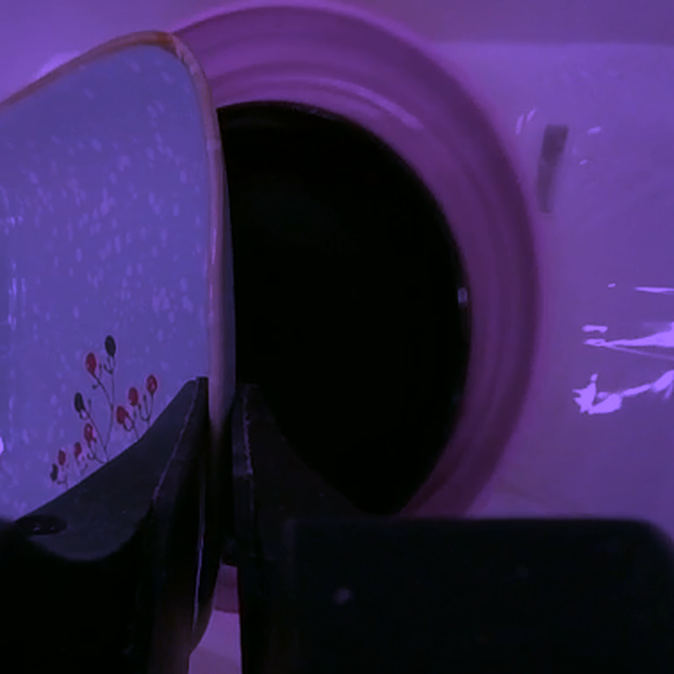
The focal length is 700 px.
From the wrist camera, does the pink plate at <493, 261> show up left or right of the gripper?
My answer: right.

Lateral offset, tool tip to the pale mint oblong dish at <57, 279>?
Close to 5.3 centimeters left.

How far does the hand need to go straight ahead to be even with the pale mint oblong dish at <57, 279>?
The pale mint oblong dish at <57, 279> is 6.4 centimeters ahead.

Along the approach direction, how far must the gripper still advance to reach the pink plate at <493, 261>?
The pink plate at <493, 261> is 6.3 centimeters ahead.

